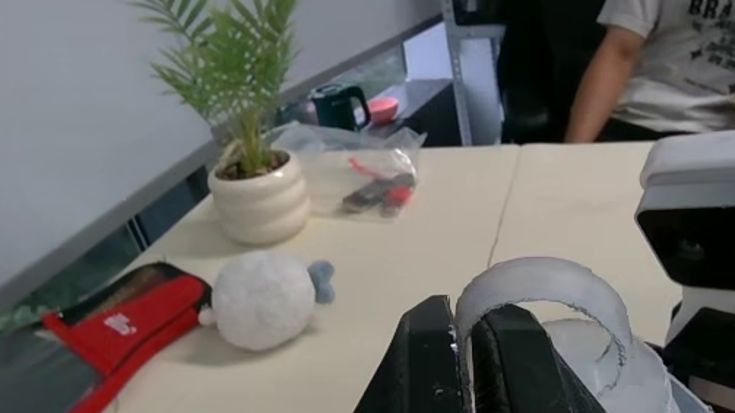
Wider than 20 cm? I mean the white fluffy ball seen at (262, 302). Nope
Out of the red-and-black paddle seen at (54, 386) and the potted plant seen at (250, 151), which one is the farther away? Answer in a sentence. Ranking the red-and-black paddle seen at (54, 386) and the potted plant seen at (250, 151) by depth, the farther comes out as the potted plant.
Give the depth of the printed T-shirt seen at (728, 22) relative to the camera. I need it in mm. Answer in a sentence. Along the camera's viewing axis, the printed T-shirt seen at (728, 22) is 991 mm out.
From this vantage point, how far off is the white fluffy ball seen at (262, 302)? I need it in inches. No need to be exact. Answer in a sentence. From the lens, the white fluffy ball seen at (262, 302) is about 17 in away.
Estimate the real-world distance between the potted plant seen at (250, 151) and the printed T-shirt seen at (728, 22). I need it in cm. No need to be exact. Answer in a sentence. The Euclidean distance from the potted plant seen at (250, 151) to the printed T-shirt seen at (728, 22) measures 89 cm.
